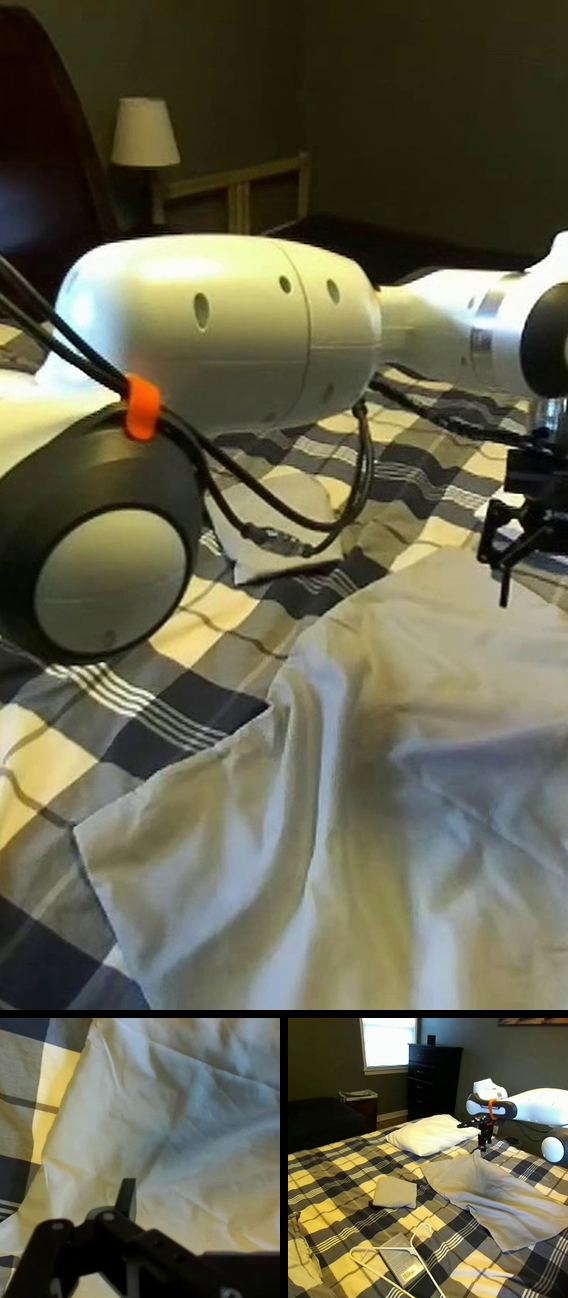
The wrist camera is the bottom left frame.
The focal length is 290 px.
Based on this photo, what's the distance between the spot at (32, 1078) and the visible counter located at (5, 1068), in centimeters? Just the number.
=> 3.4
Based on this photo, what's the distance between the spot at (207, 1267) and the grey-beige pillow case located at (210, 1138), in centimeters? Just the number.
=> 28.2
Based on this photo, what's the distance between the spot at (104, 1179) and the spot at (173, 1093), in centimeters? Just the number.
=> 14.1
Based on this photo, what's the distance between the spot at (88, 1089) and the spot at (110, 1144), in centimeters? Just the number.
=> 7.6
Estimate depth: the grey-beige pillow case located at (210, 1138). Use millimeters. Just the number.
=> 346
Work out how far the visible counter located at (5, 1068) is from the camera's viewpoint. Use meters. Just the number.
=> 0.367
